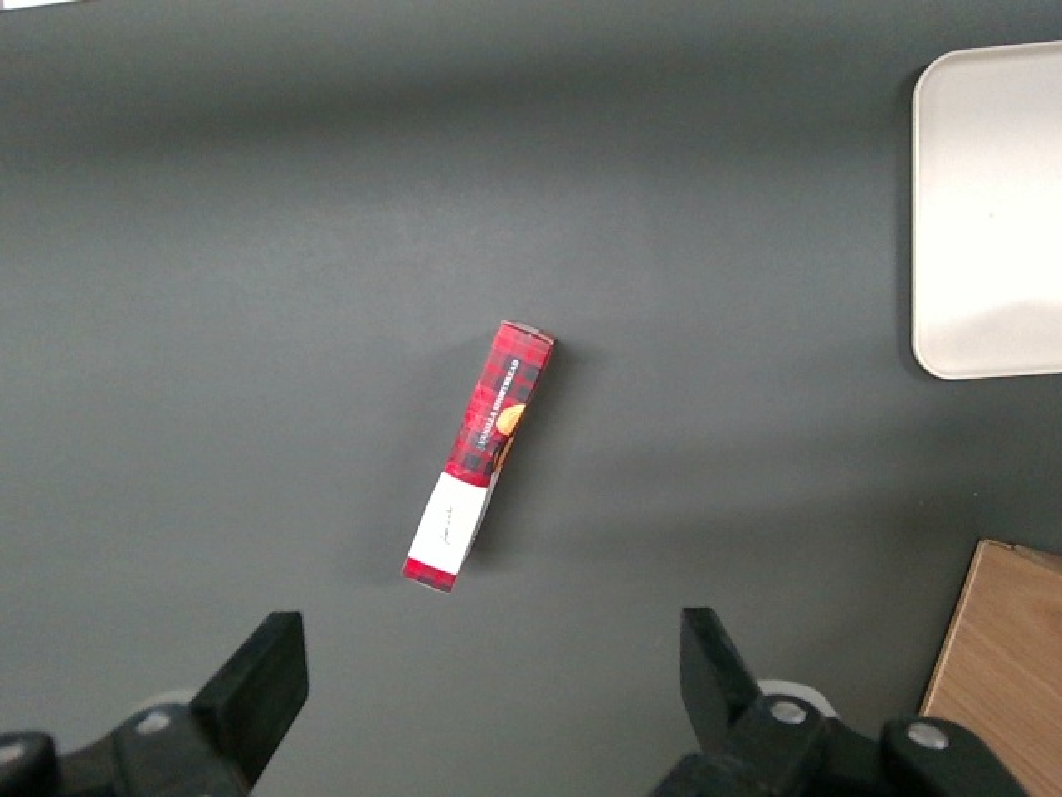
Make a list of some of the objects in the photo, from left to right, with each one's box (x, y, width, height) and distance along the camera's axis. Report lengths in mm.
- red and white box: [403, 322, 153, 271]; 473 mm
- white tray: [913, 42, 149, 337]; 516 mm
- brown wooden box: [923, 540, 139, 255]; 506 mm

